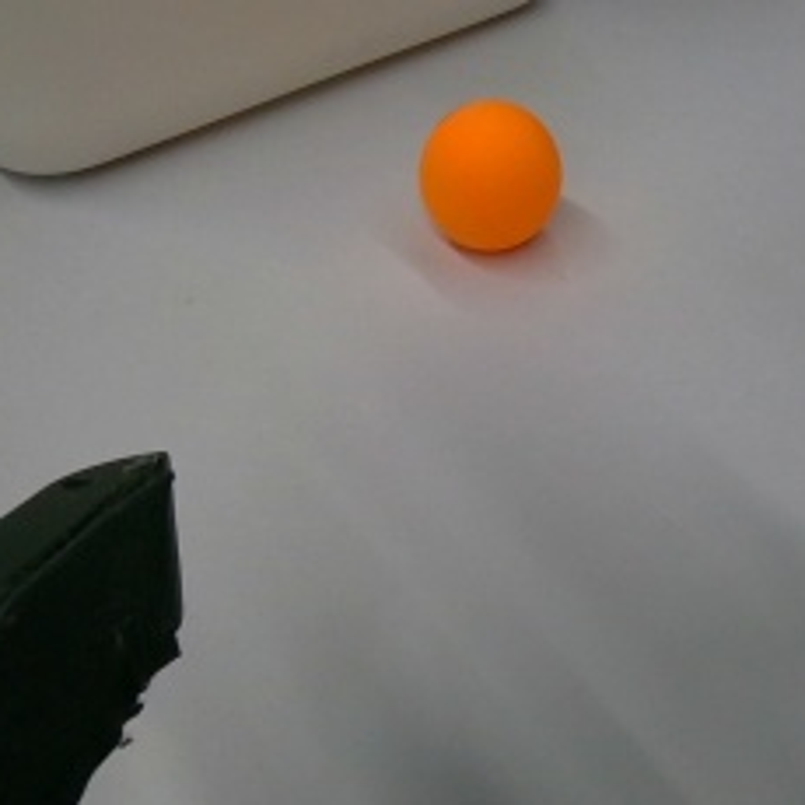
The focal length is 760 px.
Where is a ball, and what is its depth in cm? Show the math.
Position in the image: (488, 176)
Endpoints: (490, 99), (490, 253)
Size in pixels = 253 - 99 = 154 px
Physical size ≈ 4.0 cm
Distance from the camera = focal length × physical size / size in pixels = 760 × 4.0 / 154 = 19.7 cm
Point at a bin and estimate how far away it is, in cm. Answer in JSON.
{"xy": [169, 71], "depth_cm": 23.8}
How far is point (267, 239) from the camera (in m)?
0.228
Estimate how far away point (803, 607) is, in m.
0.151
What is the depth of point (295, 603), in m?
0.154
